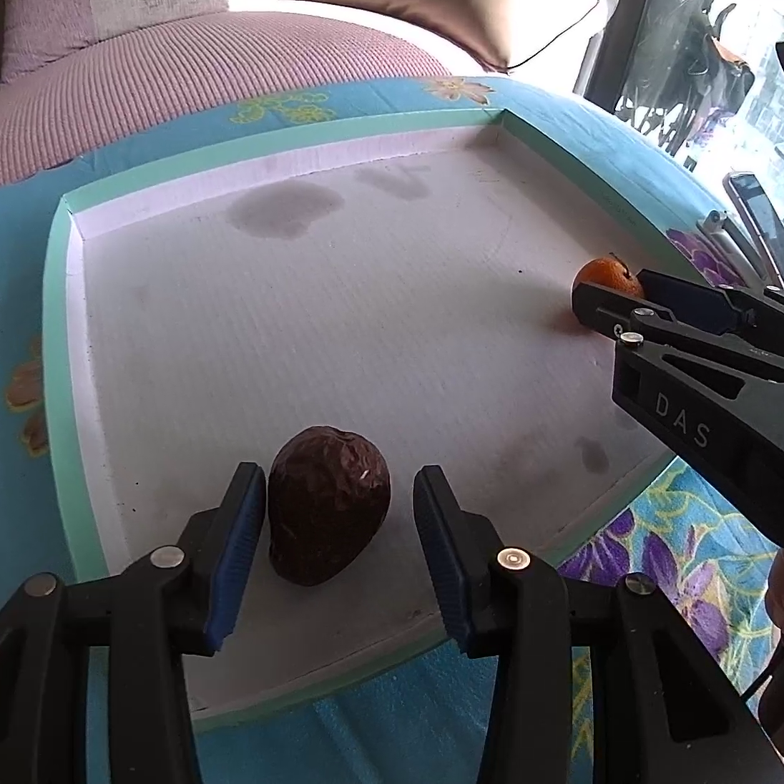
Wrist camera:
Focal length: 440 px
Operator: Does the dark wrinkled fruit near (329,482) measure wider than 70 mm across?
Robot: No.
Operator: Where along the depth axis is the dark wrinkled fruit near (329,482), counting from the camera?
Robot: 11.0 cm.
